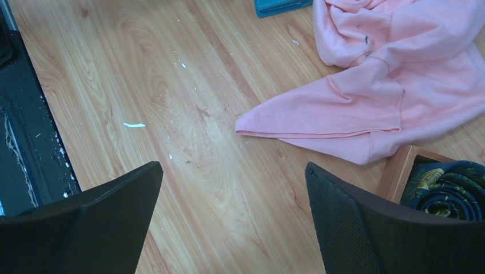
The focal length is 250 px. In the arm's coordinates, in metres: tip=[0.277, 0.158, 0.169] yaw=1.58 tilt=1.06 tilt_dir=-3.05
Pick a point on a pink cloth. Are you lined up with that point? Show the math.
Pink cloth: pixel (408, 92)
Where the gripper would land if lowered vertically: (254, 174)
Gap right in the image ~ 0.166 m
Gap up in the image ~ 0.083 m
Image right, in the arm's axes = (cos(yaw), sin(yaw)) = (cos(1.58), sin(1.58)) = (-0.009, 1.000)
Image up, in the arm's axes = (-sin(yaw), cos(yaw)) = (-1.000, -0.009)
Move = gap right * image right + gap up * image up = 0.166 * (-0.009, 1.000) + 0.083 * (-1.000, -0.009) = (-0.084, 0.165) m
Goal = tip + move = (0.277, 0.158) + (-0.084, 0.165) = (0.193, 0.323) m
Length of the move = sqrt((-0.084)**2 + 0.165**2) = 0.185 m
Lined up (within 0.02 m)? 0.185 >= 0.02, so no
